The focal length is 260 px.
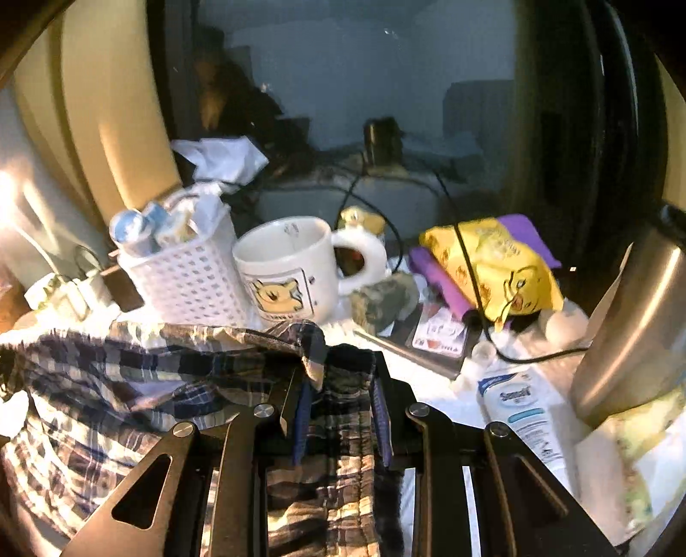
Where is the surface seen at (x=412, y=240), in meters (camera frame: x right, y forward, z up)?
(0.085, 0.299, 0.064)

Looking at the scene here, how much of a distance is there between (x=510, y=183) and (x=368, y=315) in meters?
0.36

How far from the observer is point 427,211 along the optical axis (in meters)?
0.34

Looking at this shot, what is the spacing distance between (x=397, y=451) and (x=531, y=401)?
0.14 metres

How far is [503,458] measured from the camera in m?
0.05

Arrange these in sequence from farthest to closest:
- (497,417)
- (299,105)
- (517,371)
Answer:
(299,105)
(517,371)
(497,417)

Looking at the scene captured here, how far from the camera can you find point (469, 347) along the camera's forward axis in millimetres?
196

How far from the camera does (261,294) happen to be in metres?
0.23

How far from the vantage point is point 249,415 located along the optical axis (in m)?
0.07

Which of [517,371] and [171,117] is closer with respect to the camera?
[517,371]

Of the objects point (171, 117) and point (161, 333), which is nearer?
point (161, 333)

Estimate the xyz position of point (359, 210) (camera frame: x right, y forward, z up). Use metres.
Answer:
(0.017, 0.241, 0.079)

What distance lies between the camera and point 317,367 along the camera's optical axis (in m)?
0.10

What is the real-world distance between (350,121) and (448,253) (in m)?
0.20

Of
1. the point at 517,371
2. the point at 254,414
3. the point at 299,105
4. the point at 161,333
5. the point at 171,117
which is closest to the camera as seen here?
the point at 254,414

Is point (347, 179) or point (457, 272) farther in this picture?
point (347, 179)

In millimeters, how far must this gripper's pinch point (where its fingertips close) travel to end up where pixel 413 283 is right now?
127

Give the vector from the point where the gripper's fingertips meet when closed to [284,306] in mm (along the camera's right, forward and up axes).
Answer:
(-53, 107, 26)

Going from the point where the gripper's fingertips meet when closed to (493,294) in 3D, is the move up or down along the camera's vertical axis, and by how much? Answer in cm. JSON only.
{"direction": "up", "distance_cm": 3.7}

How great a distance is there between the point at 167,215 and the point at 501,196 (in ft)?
1.52

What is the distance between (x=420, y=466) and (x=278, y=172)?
32.4cm

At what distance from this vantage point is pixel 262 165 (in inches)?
10.97

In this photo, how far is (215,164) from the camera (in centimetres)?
24.7

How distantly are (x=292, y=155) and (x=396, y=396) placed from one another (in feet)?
0.99

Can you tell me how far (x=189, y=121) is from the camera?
0.712 ft

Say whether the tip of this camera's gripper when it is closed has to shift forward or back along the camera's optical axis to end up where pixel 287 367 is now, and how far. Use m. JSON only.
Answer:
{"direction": "back", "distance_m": 0.023}

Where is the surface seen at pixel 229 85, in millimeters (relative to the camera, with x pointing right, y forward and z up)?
(-129, 214, 241)
